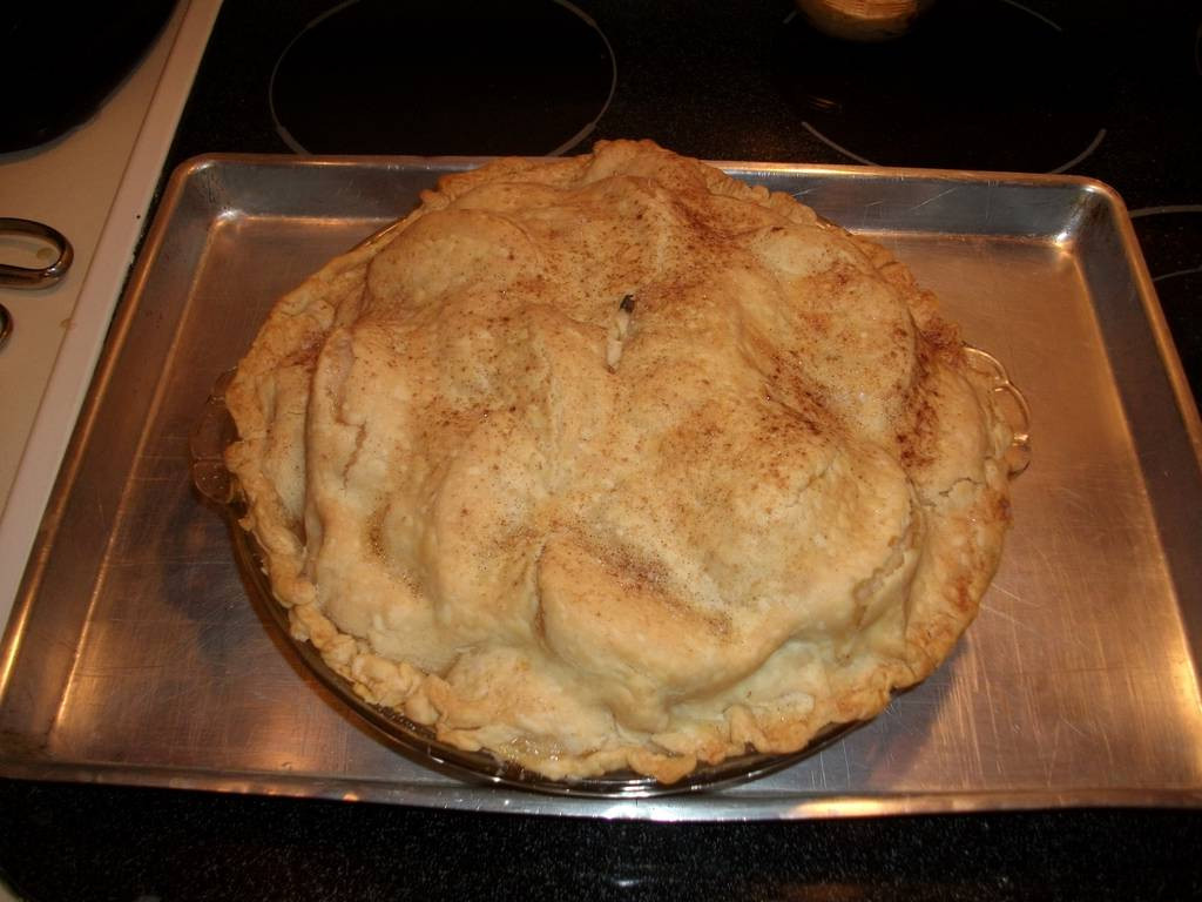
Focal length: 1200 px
> Set the gripper width for the golden brown pie crust: how wide is it? Measure in m.
0.266 meters
> Of the golden brown pie crust and the glass dish handle at (1006, 406), which lies nearer to the camera?
the golden brown pie crust
